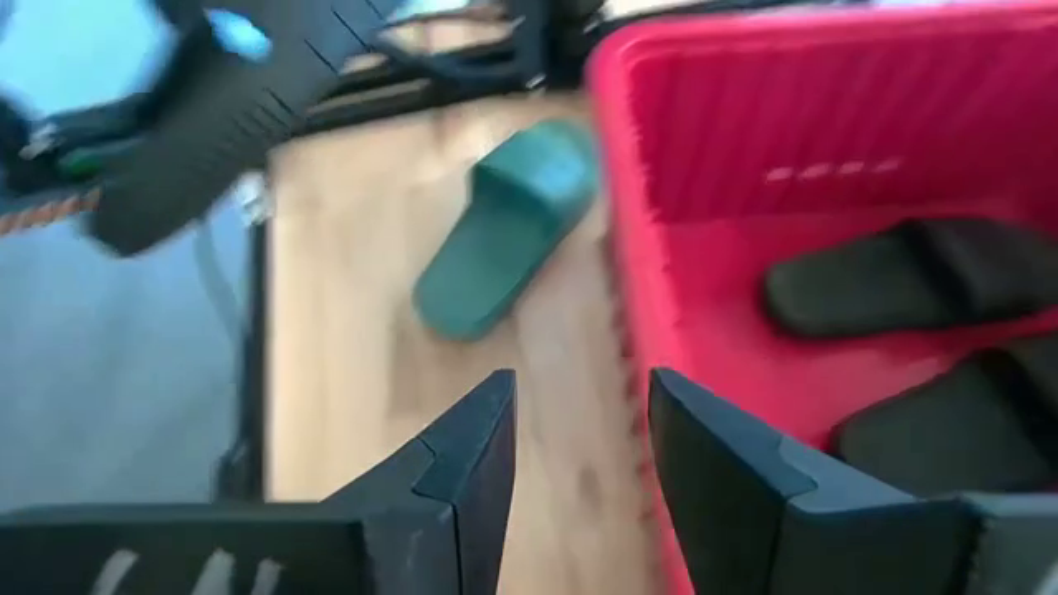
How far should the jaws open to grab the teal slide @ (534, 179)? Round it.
10cm
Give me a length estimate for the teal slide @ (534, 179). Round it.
25cm
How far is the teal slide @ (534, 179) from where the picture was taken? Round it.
49cm
